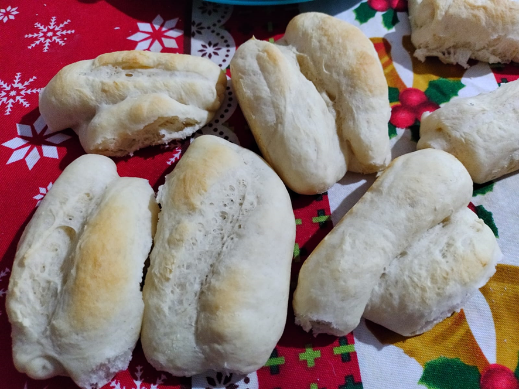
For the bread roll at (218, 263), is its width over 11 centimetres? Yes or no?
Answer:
no
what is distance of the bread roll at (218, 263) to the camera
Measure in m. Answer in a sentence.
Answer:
The bread roll at (218, 263) is at a depth of 0.272 metres.
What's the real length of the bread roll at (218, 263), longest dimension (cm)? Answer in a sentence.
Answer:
The longest measurement of the bread roll at (218, 263) is around 12.0 centimetres.
